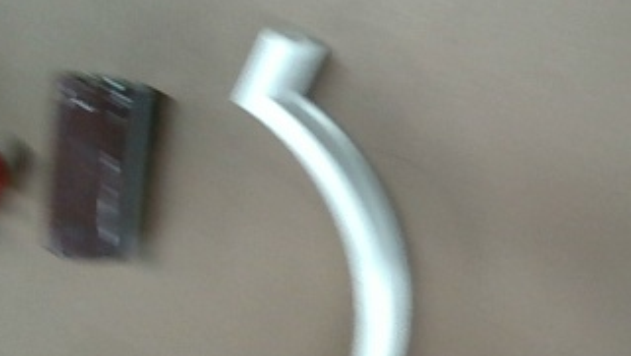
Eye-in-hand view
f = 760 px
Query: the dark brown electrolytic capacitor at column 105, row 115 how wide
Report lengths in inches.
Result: 1.2 inches
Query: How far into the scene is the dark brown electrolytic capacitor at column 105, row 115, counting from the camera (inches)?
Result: 10.0 inches
